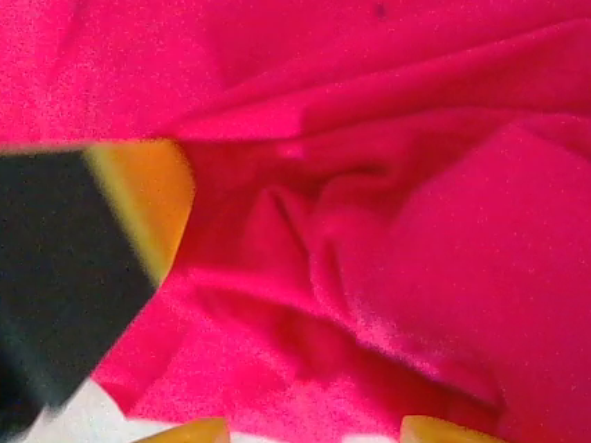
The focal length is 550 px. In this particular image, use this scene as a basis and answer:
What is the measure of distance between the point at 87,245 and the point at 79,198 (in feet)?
0.033

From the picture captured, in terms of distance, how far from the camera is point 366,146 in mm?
157

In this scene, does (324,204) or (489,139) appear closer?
(489,139)

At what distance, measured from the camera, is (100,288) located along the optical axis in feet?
0.390

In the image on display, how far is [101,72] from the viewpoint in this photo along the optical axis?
248 mm

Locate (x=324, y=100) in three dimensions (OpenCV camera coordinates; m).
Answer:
(0.009, -0.035, 0.160)

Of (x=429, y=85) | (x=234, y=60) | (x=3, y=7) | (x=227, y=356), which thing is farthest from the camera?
(x=3, y=7)

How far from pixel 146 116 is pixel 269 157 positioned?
91 millimetres

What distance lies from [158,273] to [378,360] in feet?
0.226

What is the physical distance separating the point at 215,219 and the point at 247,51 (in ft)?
0.231

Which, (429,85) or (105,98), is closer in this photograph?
(429,85)

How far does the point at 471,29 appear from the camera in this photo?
0.477 ft

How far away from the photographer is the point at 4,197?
106mm

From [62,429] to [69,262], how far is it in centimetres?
33.6

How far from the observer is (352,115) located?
0.160 metres

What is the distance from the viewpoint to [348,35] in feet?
0.615

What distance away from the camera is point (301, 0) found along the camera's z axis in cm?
19.4

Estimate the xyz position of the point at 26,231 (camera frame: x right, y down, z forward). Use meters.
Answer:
(-0.053, 0.002, 0.108)

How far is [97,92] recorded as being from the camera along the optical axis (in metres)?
0.253

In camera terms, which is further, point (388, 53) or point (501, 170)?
point (388, 53)

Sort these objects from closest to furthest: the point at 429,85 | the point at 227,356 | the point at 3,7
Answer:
1. the point at 429,85
2. the point at 227,356
3. the point at 3,7

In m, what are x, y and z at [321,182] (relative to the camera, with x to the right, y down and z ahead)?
(0.008, -0.012, 0.167)

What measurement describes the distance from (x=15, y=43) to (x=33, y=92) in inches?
1.24
